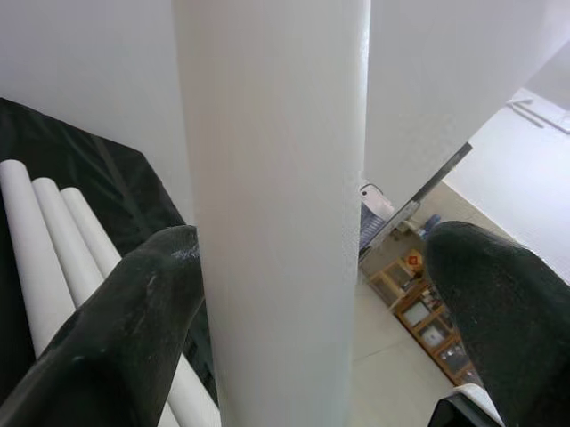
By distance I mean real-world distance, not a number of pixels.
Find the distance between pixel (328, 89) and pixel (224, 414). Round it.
About 8 centimeters apart.
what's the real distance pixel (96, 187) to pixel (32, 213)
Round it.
About 15 centimeters apart.
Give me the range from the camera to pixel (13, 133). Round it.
Looks like 45 centimeters.
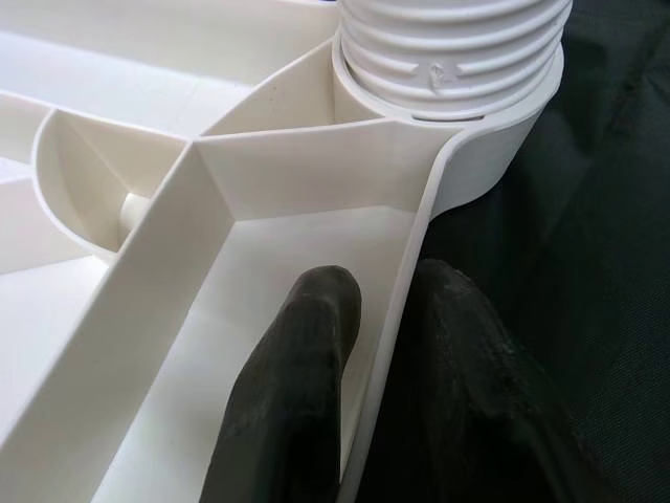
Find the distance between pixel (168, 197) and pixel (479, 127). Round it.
About 8 centimeters apart.
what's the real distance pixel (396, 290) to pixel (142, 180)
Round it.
About 11 centimeters apart.
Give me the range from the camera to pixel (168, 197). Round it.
Looks like 11 centimeters.
